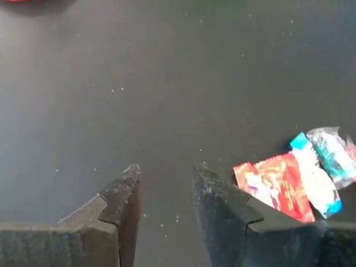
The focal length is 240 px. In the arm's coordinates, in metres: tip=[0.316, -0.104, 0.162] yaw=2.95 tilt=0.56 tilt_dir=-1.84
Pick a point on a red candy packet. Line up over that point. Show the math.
Red candy packet: pixel (274, 185)
Where the gripper would land: (149, 183)
Gap right in the image: about 0.138 m
Gap up in the image: about -0.004 m
Image right, in the arm's axes = (cos(yaw), sin(yaw)) = (cos(2.95), sin(2.95)) = (-0.982, 0.190)
Image up, in the arm's axes = (-sin(yaw), cos(yaw)) = (-0.190, -0.982)
Move = gap right * image right + gap up * image up = 0.138 * (-0.982, 0.190) + (-0.004) * (-0.190, -0.982) = (-0.135, 0.030) m
Goal = tip + move = (0.316, -0.104) + (-0.135, 0.030) = (0.181, -0.074) m
Length of the move = sqrt((-0.135)^2 + 0.030^2) = 0.138 m
Lined up before the move (within 0.02 m)? 0.138 >= 0.02, so no
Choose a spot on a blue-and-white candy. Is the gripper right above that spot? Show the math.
Blue-and-white candy: pixel (314, 177)
Where the gripper would land: (149, 183)
Gap right in the image: about 0.183 m
Gap up in the image: about 0.005 m
Image right, in the arm's axes = (cos(yaw), sin(yaw)) = (cos(2.95), sin(2.95)) = (-0.982, 0.190)
Image up, in the arm's axes = (-sin(yaw), cos(yaw)) = (-0.190, -0.982)
Move = gap right * image right + gap up * image up = 0.183 * (-0.982, 0.190) + 0.005 * (-0.190, -0.982) = (-0.181, 0.030) m
Goal = tip + move = (0.316, -0.104) + (-0.181, 0.030) = (0.135, -0.074) m
Length of the move = sqrt((-0.181)^2 + 0.030^2) = 0.183 m
Lined up (within 0.02 m)? 0.183 >= 0.02, so no
